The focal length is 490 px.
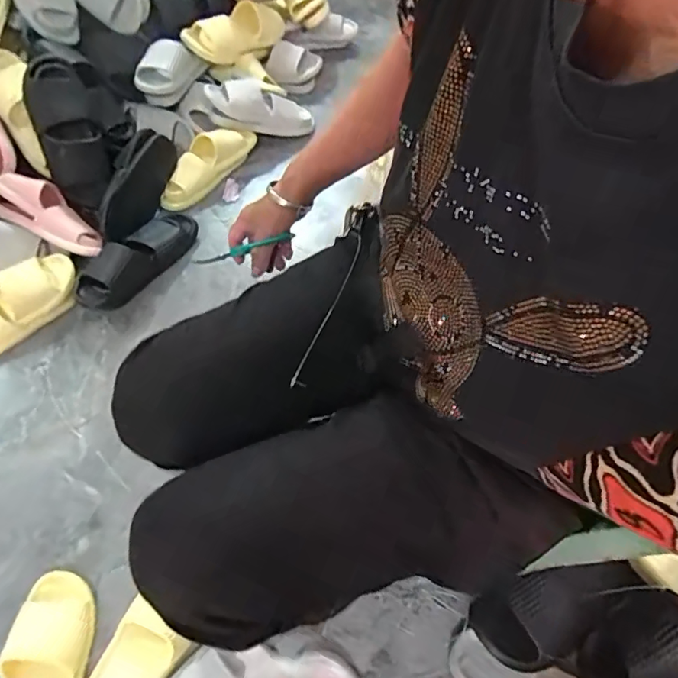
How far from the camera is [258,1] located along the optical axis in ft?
4.32

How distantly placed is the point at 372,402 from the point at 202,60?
1212 mm

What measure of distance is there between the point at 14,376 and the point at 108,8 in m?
0.89

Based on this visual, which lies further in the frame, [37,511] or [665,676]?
[37,511]

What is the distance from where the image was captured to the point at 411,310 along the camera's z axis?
347 millimetres

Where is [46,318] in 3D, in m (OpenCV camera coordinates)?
(-0.595, -0.041, 1.001)

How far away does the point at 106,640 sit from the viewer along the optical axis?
0.69 meters

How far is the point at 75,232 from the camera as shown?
3.399ft

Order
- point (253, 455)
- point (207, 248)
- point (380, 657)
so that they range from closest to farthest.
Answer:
point (253, 455) < point (380, 657) < point (207, 248)

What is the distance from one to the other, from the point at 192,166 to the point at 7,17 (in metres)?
0.51

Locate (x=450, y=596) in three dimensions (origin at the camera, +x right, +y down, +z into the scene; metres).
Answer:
(0.166, 0.382, 0.731)

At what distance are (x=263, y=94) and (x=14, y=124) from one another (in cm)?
55.8

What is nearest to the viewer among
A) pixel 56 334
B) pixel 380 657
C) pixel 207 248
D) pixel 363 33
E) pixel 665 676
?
pixel 665 676

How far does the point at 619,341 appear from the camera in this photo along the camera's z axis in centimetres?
20.8

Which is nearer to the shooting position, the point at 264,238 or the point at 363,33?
the point at 264,238

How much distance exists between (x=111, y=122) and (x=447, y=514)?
47.30 inches

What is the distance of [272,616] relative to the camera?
0.40m

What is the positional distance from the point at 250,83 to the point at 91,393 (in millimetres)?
847

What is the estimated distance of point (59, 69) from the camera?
1.05 metres

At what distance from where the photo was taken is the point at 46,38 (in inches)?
44.21

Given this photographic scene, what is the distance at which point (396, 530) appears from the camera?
426 millimetres

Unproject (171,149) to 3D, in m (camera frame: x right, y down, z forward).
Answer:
(-0.402, -0.455, 1.182)

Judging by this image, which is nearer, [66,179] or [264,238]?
[264,238]
